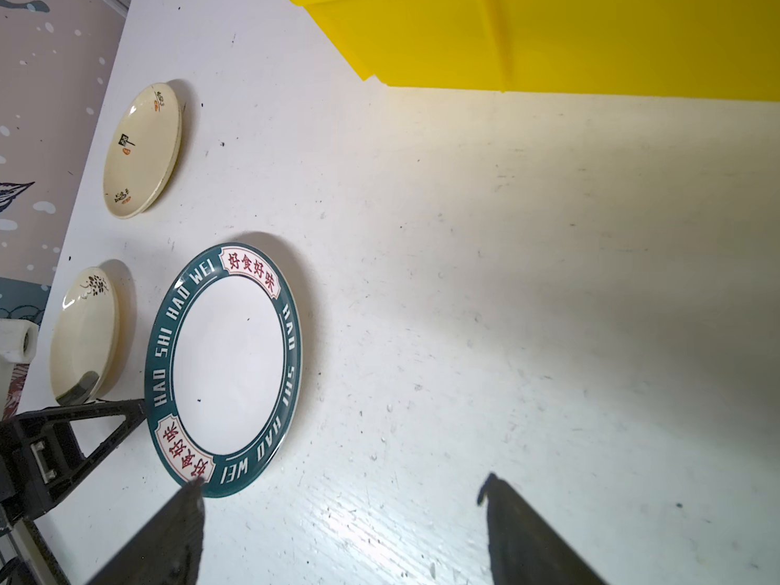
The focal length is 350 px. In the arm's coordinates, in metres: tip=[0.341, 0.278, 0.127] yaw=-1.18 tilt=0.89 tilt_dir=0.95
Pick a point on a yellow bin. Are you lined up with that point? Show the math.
Yellow bin: pixel (699, 42)
Going straight down, the gripper lands at: (463, 449)
Error right in the picture ≈ 0.110 m
Error up in the picture ≈ 0.145 m
Picture right, in the arm's axes = (cos(yaw), sin(yaw)) = (cos(-1.18), sin(-1.18)) = (0.381, -0.925)
Picture up, in the arm's axes = (-sin(yaw), cos(yaw)) = (0.925, 0.381)
Move = error right × picture right + error up × picture up = 0.110 × (0.381, -0.925) + 0.145 × (0.925, 0.381) = (0.176, -0.047) m
Goal = tip + move = (0.341, 0.278) + (0.176, -0.047) = (0.517, 0.231) m
Distance to move = √(0.176² + (-0.047)²) = 0.182 m
Lined up (within 0.02 m)? 0.182 ≥ 0.02, so no
